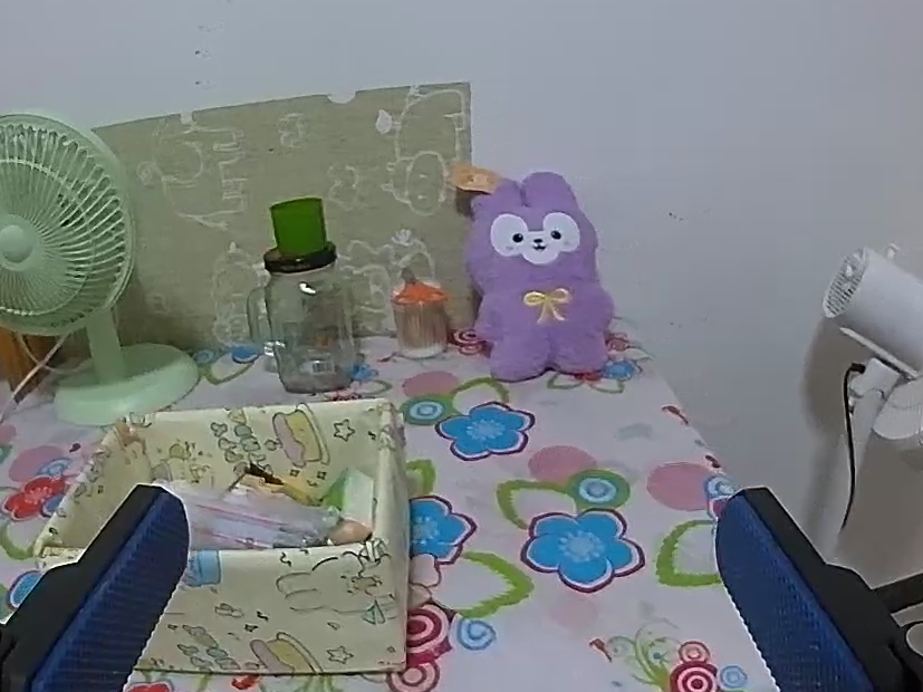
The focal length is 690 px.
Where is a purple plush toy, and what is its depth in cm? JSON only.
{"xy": [532, 247], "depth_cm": 68.1}
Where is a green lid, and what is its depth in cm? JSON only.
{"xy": [297, 221], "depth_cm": 63.5}
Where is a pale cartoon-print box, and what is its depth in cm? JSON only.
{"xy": [316, 609], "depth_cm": 31.7}
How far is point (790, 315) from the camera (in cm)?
83.3
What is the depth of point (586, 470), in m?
0.52
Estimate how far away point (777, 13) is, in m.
0.70
